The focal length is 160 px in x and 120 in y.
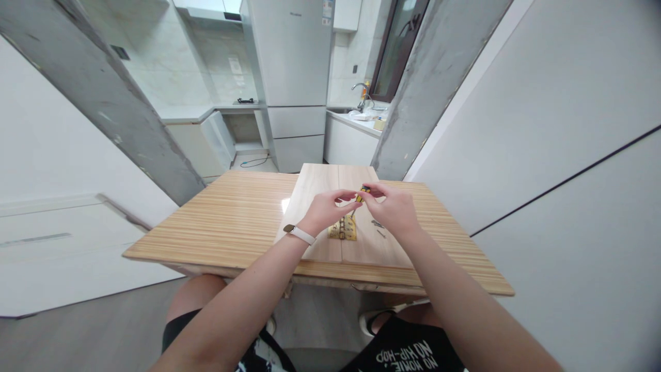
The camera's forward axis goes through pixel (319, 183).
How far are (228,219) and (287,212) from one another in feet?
0.561

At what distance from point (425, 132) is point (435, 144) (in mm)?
79

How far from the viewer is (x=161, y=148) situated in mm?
513

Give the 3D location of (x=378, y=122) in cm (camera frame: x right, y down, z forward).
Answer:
(37.5, -51.9, 102.8)

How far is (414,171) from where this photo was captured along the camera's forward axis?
736 mm

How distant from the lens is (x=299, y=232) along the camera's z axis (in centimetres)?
30.4

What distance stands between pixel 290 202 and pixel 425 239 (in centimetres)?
38.2

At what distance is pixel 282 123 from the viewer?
1459mm

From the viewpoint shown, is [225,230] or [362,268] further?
[225,230]

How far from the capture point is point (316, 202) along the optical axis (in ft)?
1.149

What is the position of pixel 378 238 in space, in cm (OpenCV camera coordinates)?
(15.2, 18.8, 41.6)

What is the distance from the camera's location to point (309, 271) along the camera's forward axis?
1.178 ft

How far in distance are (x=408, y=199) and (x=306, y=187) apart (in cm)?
38.1

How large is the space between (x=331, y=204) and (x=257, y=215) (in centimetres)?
26.5

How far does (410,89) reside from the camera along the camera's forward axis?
2.076ft

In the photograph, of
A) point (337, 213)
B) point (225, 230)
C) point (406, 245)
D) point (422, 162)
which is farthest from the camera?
point (422, 162)

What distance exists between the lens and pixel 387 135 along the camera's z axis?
0.812 metres

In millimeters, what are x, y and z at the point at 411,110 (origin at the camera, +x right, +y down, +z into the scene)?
(368, -391, 648)

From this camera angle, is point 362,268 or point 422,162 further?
point 422,162

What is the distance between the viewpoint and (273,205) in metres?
0.519

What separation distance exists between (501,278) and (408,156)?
1.887ft

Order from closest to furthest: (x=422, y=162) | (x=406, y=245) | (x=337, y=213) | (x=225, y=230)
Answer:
1. (x=406, y=245)
2. (x=337, y=213)
3. (x=225, y=230)
4. (x=422, y=162)
